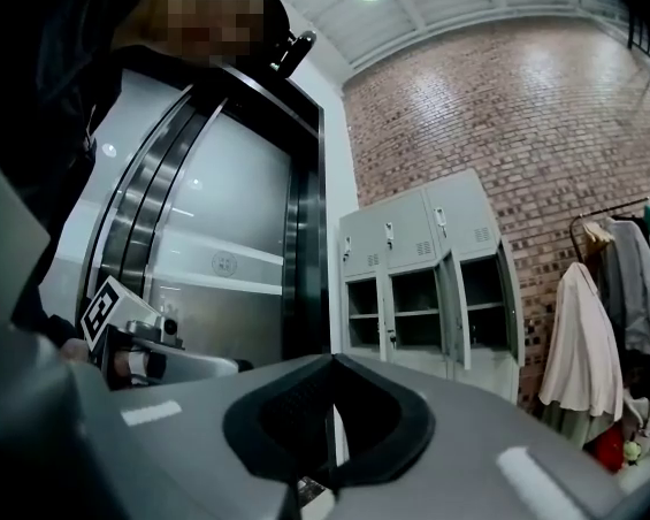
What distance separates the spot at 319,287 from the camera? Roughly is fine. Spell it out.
One thousand one millimetres.

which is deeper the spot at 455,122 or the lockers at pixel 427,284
The spot at 455,122.

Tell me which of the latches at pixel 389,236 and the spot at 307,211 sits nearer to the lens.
The latches at pixel 389,236.

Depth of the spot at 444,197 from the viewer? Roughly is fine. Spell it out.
Eight hundred eleven millimetres.

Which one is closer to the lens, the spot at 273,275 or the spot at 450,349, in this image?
The spot at 450,349.

